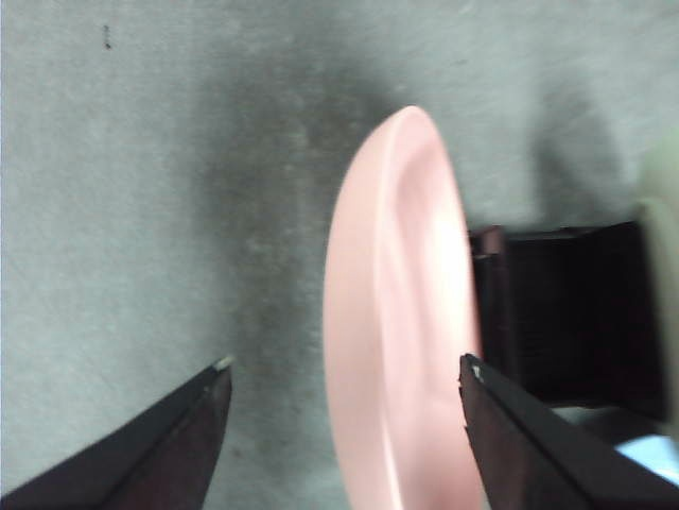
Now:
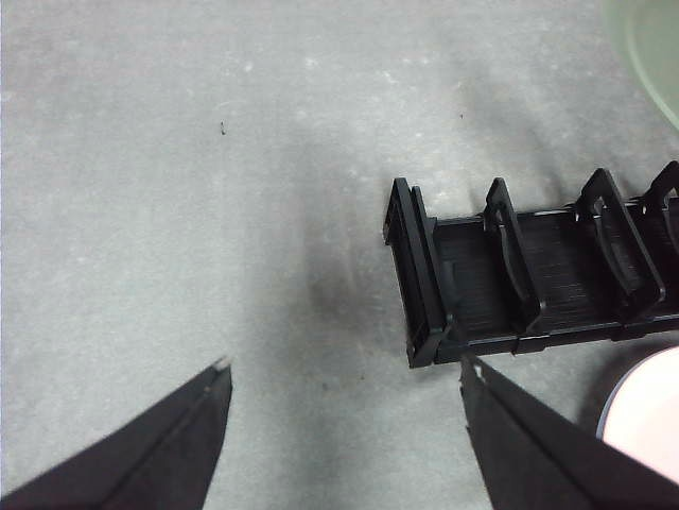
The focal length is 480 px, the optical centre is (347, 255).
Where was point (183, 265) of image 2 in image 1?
[44, 265]
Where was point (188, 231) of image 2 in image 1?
[52, 211]
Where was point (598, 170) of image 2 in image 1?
[633, 225]
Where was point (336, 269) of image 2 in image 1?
[264, 289]
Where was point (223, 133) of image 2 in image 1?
[107, 46]
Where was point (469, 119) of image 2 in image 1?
[475, 67]
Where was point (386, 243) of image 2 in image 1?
hidden
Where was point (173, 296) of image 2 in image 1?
[31, 314]
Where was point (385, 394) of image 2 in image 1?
[307, 462]
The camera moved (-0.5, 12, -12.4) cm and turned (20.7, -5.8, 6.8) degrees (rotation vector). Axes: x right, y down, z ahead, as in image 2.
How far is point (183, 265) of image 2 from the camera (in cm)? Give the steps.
Same point in image 1: (44, 265)
Lens distortion: small
Corrected for the turn = (44, 265) rotated by (-20.7, 5.8, -6.8) degrees = (99, 477)
Shift in y = 477 - 265 = 212 px
Pixels from centre = 477 - 255 = 222 px
Depth = (focal length * move down - pixels from centre * move ahead) / shift = (480 * 12 - 222 * (-12.4)) / 212 = (5760 - (-2752.8)) / 212 = 8512.8 / 212 = 40.2 cm
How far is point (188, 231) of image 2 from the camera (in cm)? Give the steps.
Same point in image 1: (52, 211)
Lens distortion: small
Corrected for the turn = (52, 211) rotated by (-20.7, 5.8, -6.8) degrees = (111, 418)
Shift in y = 418 - 231 = 187 px
Pixels from centre = 418 - 255 = 163 px
Depth = (focal length * move down - pixels from centre * move ahead) / shift = (480 * 12 - 163 * (-12.4)) / 187 = (5760 - (-2021.2)) / 187 = 7781.2 / 187 = 41.6 cm
